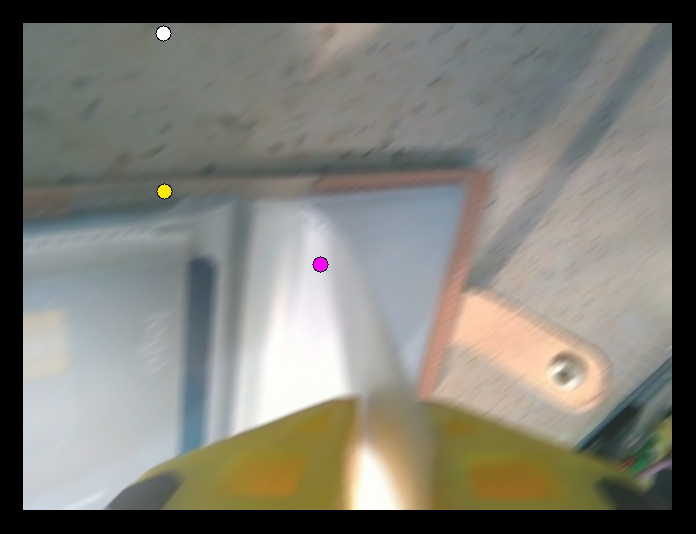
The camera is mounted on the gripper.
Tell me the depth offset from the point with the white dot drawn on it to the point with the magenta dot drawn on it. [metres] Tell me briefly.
Looks like 0.031 meters.
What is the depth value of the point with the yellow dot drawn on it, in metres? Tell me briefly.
Around 0.085 meters.
